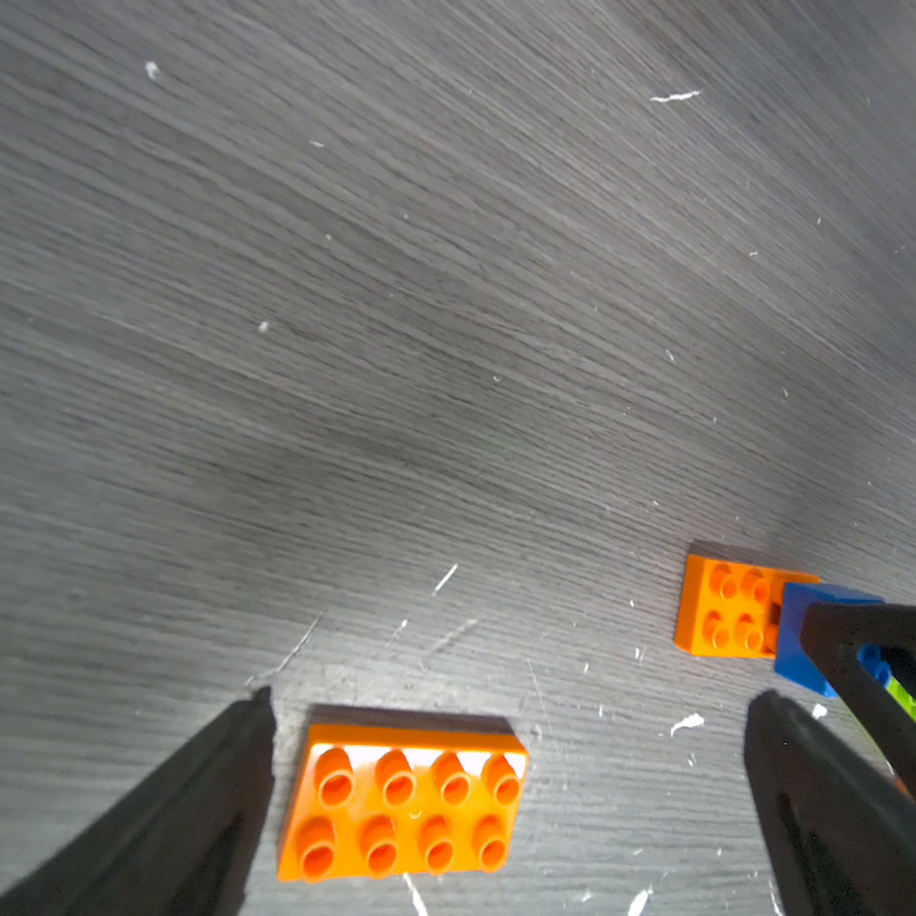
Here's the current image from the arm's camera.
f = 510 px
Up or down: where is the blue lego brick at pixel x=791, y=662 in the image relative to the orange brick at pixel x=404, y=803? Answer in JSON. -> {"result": "up"}
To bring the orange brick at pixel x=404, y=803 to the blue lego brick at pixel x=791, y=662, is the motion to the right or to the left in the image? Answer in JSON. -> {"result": "right"}
